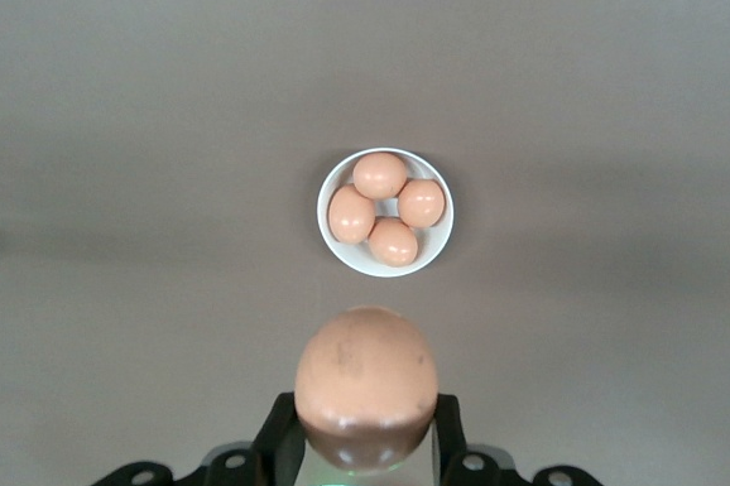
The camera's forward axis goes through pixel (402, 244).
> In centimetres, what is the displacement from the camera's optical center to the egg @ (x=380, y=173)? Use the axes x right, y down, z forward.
(-1.8, -5.9, 40.9)
